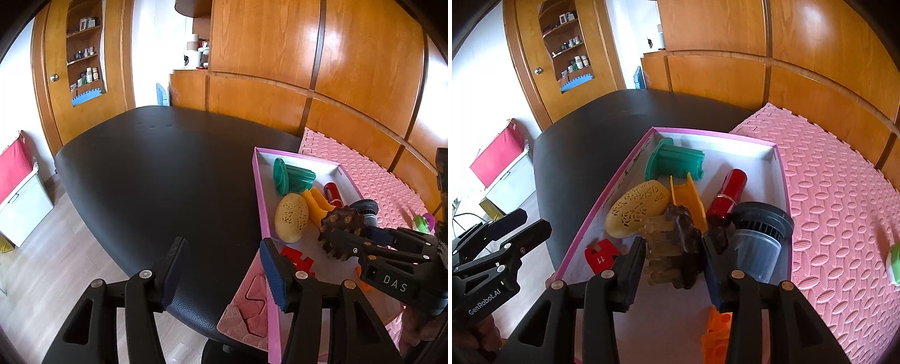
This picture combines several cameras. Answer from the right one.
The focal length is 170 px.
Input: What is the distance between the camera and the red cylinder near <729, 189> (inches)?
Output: Approximately 6.7 inches
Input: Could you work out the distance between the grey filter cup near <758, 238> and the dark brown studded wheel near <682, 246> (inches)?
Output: Approximately 2.2 inches
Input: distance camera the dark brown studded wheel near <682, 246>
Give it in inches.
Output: Approximately 4.0 inches
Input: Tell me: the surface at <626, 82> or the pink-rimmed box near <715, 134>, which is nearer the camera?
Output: The pink-rimmed box near <715, 134>
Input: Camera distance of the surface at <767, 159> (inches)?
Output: Approximately 8.5 inches
